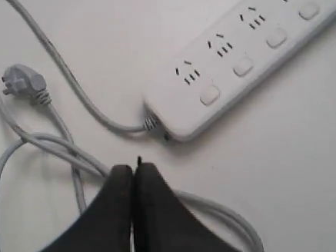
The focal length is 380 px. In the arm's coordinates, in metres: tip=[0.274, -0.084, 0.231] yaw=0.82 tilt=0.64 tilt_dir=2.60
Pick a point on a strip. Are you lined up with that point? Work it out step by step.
Strip: pixel (255, 38)
Where the gripper would land if it went straight down: (173, 208)
Error right in the picture ≈ 0.085 m
Error up in the picture ≈ 0.158 m
Picture right, in the arm's axes = (cos(yaw), sin(yaw)) = (cos(0.82), sin(0.82)) = (0.682, 0.731)
Picture up, in the arm's axes = (-sin(yaw), cos(yaw)) = (-0.731, 0.682)
Move = error right × picture right + error up × picture up = 0.085 × (0.682, 0.731) + 0.158 × (-0.731, 0.682) = (-0.058, 0.170) m
Target = tip + move = (0.274, -0.084) + (-0.058, 0.170) = (0.216, 0.086) m
Length of the move = √((-0.058)² + 0.170²) = 0.180 m
Lined up (within 0.02 m)? 0.180 ≥ 0.02, so no
